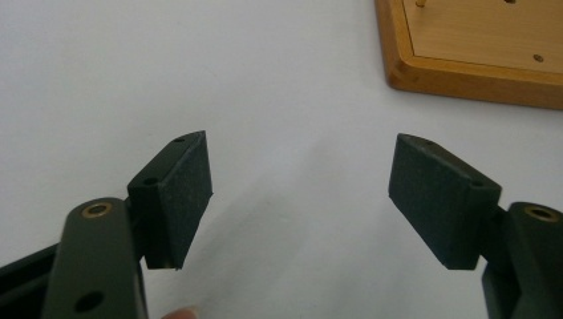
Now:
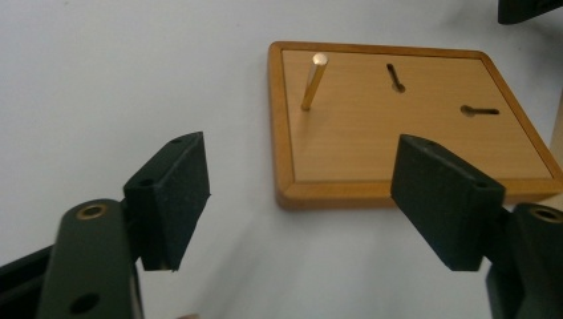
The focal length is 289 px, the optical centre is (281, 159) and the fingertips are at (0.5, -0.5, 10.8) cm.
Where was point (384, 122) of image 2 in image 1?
[496, 24]
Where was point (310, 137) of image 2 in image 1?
[425, 26]
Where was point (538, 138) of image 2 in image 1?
out of view
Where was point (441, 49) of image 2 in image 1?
out of view
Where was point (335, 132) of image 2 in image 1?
[448, 25]
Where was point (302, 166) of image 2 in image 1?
[419, 46]
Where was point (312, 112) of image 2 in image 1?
[426, 9]
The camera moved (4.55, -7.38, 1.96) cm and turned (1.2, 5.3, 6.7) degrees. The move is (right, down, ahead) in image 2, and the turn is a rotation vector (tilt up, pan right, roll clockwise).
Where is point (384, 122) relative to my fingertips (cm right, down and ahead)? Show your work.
Match in image 1: (496, 24)
Lens distortion: small
Without the rotation = (496, 24) rotated by (-1.2, -5.3, -6.7) degrees = (440, 18)
Parallax in y = 18 - 122 = -104 px
Pixels from centre = 18 - 159 = -141 px
Depth = (focal length * move down - pixels from centre * move ahead) / parallax = (289 * (-7.38) - (-141) * 1.96) / (-104) = (-2132.82 - (-276.36)) / (-104) = -1856.46 / (-104) = 17.9 cm
Right of the camera = (x - centre x) * depth / focal length = (384 - 281) * 17.9 / 289 = 6.4 cm
Down from the camera = (y - centre y) * depth / focal length = (122 - 159) * 17.9 / 289 = -2.3 cm
Offset = (right, down, depth) - fingertips = (6.4, -2.3, 17.9) - (0.5, -0.5, 10.8) = (5.9, -1.8, 7.1) cm
Between the fingers? no
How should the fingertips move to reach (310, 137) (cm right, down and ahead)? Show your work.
Match in image 1: (425, 26)
Lens distortion: small
Without the rotation = (425, 26) rotated by (-1.2, -5.3, -6.7) degrees = (377, 25)
Parallax in y = 25 - 137 = -112 px
Pixels from centre = 25 - 159 = -134 px
Depth = (focal length * move down - pixels from centre * move ahead) / parallax = (289 * (-7.38) - (-134) * 1.96) / (-112) = (-2132.82 - (-262.64)) / (-112) = -1870.18 / (-112) = 16.7 cm
Right of the camera = (x - centre x) * depth / focal length = (310 - 281) * 16.7 / 289 = 1.7 cm
Down from the camera = (y - centre y) * depth / focal length = (137 - 159) * 16.7 / 289 = -1.3 cm
Offset = (right, down, depth) - fingertips = (1.7, -1.3, 16.7) - (0.5, -0.5, 10.8) = (1.2, -0.8, 5.9) cm
Between the fingers? no
